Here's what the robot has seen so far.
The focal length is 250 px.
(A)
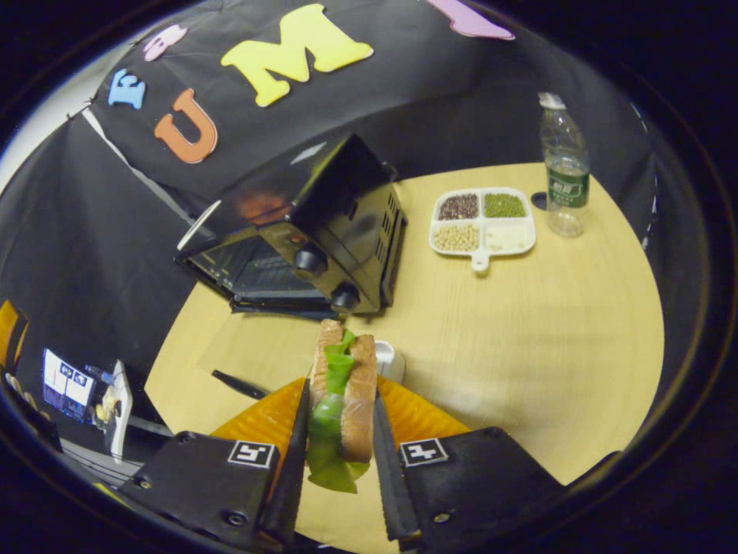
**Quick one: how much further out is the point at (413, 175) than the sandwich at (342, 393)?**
The point at (413, 175) is farther by 18.1 inches.

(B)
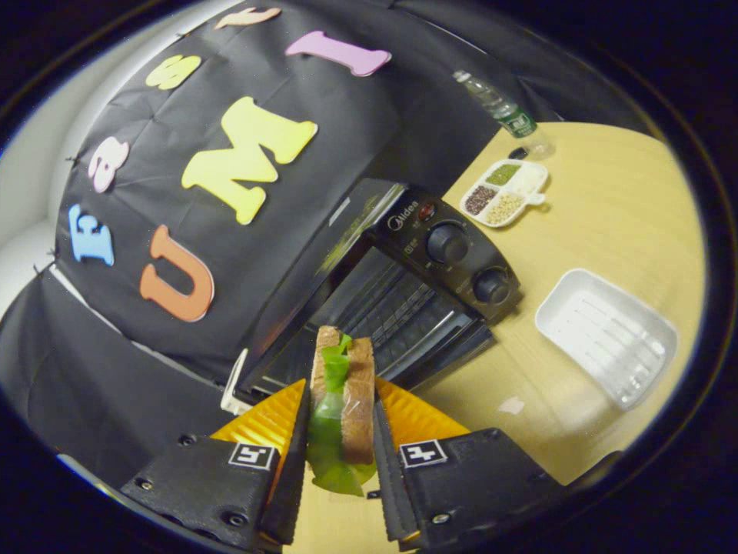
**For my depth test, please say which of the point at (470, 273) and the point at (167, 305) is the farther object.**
The point at (167, 305) is the more distant one.

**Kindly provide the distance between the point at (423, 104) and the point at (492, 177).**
Roughly 12.5 inches.

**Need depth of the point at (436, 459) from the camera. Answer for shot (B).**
Roughly 2.2 inches.

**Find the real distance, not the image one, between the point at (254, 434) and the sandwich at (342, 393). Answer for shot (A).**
Looks like 1.9 inches.

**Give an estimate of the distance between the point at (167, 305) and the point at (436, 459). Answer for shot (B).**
Roughly 39.2 inches in a straight line.

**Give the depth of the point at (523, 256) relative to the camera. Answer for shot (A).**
It's 11.4 inches away.

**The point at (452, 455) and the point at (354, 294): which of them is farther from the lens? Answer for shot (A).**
That would be the point at (354, 294).

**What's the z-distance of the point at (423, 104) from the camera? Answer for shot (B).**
Estimated at 19.4 inches.

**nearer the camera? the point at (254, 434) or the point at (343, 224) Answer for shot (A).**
The closer one is the point at (254, 434).

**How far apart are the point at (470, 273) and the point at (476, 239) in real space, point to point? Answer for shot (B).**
Straight line: 1.5 inches.

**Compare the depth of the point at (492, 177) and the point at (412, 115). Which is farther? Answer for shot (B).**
The point at (412, 115) is the farther one.

